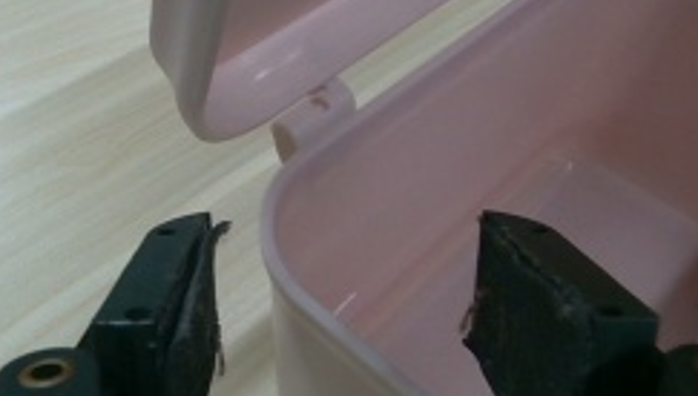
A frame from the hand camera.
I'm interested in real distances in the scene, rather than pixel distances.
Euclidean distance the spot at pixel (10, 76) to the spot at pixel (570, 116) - 11.3 in
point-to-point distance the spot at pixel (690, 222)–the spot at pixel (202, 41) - 10.1 in
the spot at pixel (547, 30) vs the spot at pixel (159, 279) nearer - the spot at pixel (159, 279)
